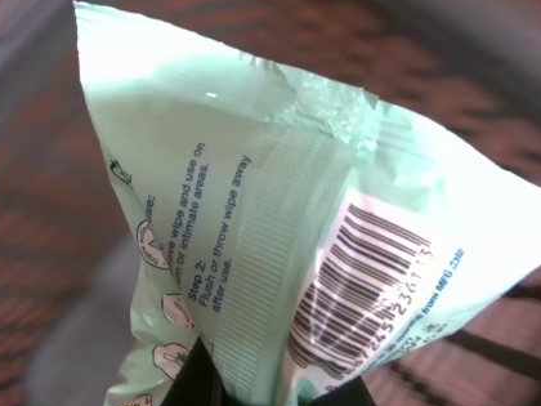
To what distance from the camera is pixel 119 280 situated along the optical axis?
40.9 cm

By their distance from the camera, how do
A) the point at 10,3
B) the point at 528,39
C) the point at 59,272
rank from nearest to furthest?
the point at 528,39, the point at 10,3, the point at 59,272

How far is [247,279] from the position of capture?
2.74 inches

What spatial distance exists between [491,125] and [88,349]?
1.269ft

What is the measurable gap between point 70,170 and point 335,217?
263 millimetres

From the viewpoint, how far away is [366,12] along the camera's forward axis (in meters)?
0.209

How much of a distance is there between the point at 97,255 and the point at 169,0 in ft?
0.805

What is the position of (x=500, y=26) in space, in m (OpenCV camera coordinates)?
(0.094, -0.072, 0.172)

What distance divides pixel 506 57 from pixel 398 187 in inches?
5.72

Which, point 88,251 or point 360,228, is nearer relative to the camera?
point 360,228

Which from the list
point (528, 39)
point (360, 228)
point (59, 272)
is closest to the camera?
point (360, 228)

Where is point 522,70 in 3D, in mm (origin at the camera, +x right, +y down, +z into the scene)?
(104, -55, 175)

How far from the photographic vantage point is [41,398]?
1.274 ft

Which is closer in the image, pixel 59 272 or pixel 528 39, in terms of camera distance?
pixel 528 39

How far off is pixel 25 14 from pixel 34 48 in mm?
16

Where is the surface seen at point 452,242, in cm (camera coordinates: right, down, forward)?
(2.9, 0.6, 6.7)

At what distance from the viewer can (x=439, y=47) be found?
195 millimetres

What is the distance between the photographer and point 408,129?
0.230ft

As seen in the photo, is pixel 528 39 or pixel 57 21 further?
pixel 57 21

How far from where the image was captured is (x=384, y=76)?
0.239 metres

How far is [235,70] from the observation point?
0.083 metres

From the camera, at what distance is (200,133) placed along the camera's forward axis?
74 millimetres

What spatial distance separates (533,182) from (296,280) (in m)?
0.191
